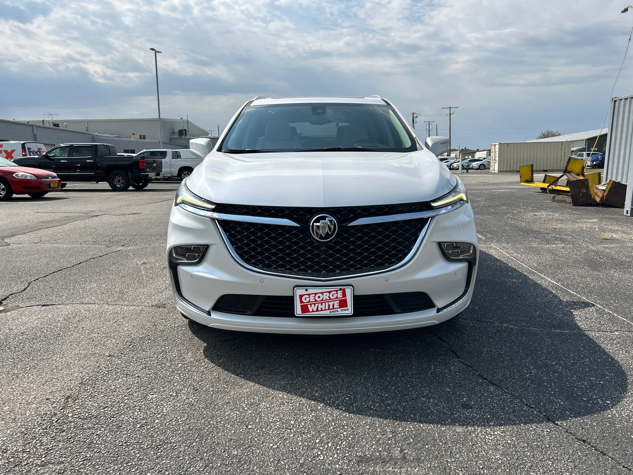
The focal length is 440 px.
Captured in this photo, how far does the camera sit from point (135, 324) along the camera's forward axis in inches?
130

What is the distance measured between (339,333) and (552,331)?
173 cm

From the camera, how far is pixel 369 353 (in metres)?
2.79

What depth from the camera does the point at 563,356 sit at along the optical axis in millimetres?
2748

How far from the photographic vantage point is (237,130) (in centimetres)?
393

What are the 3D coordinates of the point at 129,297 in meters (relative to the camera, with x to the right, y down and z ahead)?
(-1.64, 0.53, 3.90)

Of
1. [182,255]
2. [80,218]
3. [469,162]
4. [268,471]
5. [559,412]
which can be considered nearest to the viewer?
[268,471]

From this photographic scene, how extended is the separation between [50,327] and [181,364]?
4.21 feet

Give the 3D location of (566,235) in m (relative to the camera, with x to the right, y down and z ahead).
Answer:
(3.80, -0.03, 6.75)

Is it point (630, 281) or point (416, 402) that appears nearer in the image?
point (416, 402)

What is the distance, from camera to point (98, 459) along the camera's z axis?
6.08 ft

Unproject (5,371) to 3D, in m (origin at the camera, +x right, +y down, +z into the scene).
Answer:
(-1.83, 0.79, 2.62)

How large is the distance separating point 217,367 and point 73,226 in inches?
254

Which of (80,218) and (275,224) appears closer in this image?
(275,224)

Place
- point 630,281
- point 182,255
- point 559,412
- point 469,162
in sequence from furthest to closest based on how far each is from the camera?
point 469,162 → point 630,281 → point 182,255 → point 559,412

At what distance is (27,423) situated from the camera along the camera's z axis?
6.91 ft

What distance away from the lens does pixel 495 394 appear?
234cm

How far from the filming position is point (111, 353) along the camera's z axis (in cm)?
283

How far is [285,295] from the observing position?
239 cm

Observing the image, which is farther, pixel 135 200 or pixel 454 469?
pixel 135 200

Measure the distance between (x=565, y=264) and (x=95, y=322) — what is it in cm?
480

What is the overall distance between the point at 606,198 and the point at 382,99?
7.99 meters

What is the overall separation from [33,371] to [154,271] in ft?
7.24
